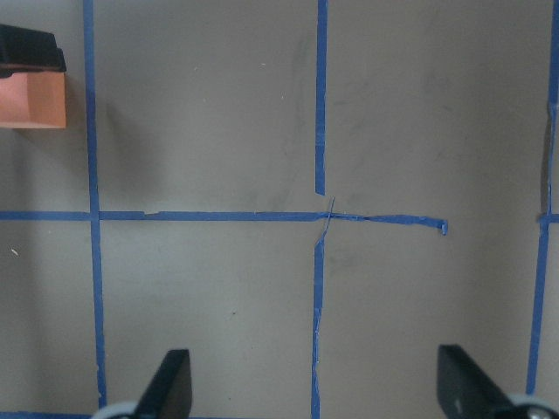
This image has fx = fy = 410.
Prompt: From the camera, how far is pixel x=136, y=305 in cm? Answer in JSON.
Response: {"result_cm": 45.2}

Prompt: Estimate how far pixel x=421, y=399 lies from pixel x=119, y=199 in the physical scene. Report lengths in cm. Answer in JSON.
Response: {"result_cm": 40.2}

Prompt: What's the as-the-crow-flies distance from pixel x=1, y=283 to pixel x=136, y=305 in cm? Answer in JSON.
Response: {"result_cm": 15.6}

